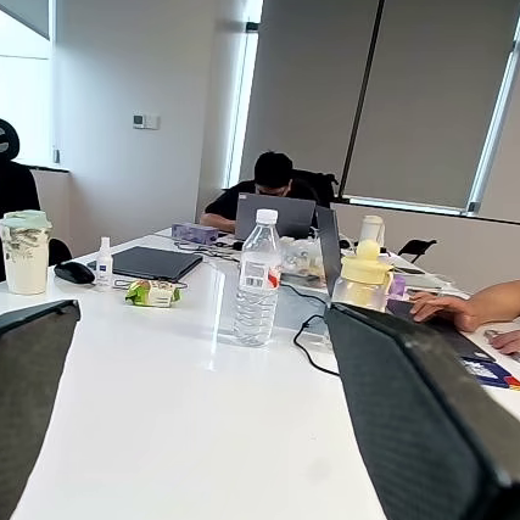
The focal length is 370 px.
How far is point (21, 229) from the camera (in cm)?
66.6
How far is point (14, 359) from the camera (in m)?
0.070
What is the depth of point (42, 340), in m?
0.080
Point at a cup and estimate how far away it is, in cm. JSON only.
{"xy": [24, 231], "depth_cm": 67.0}
